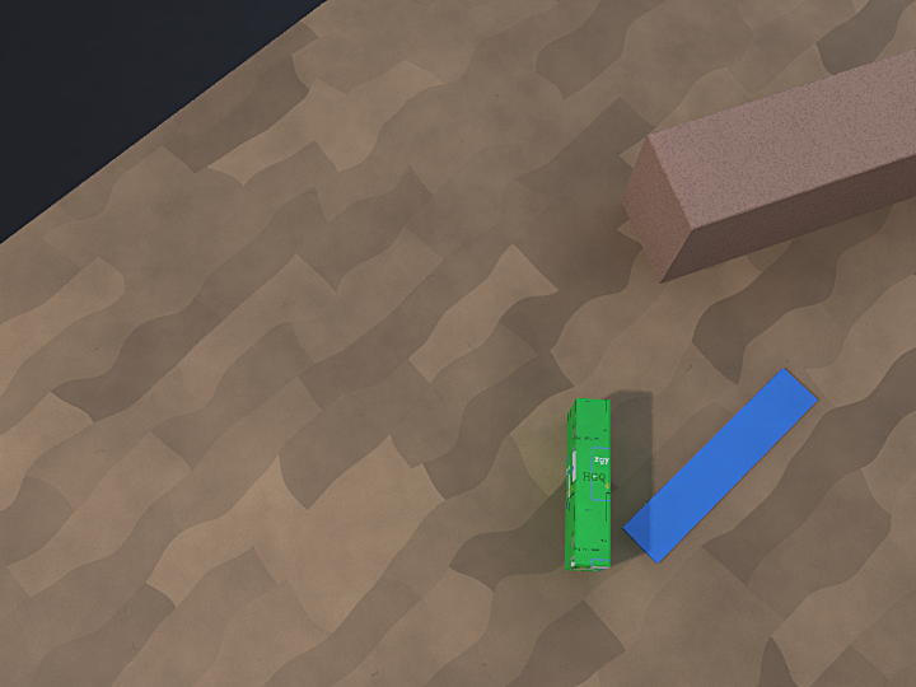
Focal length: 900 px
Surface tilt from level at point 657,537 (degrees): 0
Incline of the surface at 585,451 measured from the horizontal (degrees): 0
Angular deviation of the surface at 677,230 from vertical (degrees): 0
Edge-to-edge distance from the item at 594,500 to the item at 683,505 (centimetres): 1.3
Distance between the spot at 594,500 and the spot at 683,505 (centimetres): 6.6
